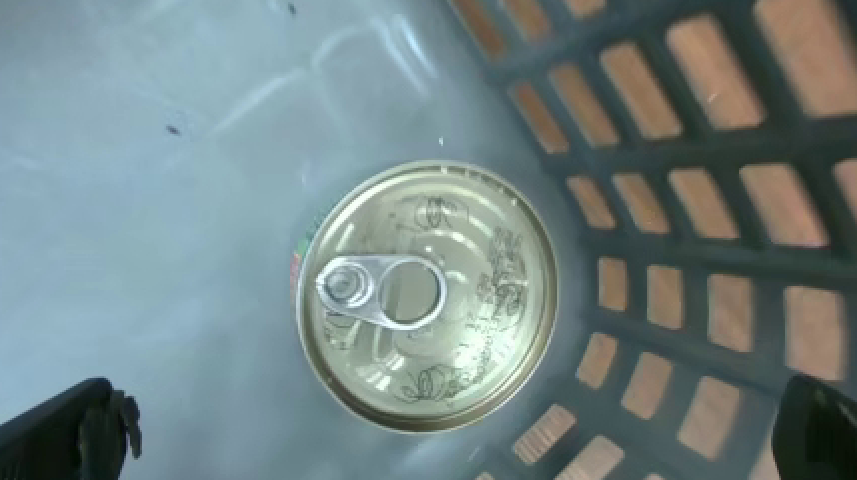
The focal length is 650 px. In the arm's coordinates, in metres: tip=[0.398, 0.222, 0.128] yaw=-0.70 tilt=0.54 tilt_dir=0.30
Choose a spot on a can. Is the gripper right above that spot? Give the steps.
Can: pixel (425, 265)
Going straight down, the gripper lands at: (335, 288)
Offset right in the image ≈ 0.028 m
Offset up in the image ≈ 0.007 m
Image right, in the arm's axes = (cos(yaw), sin(yaw)) = (cos(-0.70), sin(-0.70)) = (0.765, -0.644)
Image up, in the arm's axes = (-sin(yaw), cos(yaw)) = (0.644, 0.765)
Move = offset right × image right + offset up × image up = 0.028 × (0.765, -0.644) + 0.007 × (0.644, 0.765) = (0.026, -0.013) m
Target = tip + move = (0.398, 0.222) + (0.026, -0.013) = (0.424, 0.209) m
Length of the move = √(0.026² + (-0.013)²) = 0.029 m
Lined up (within 0.02 m)? 0.029 ≥ 0.02, so no
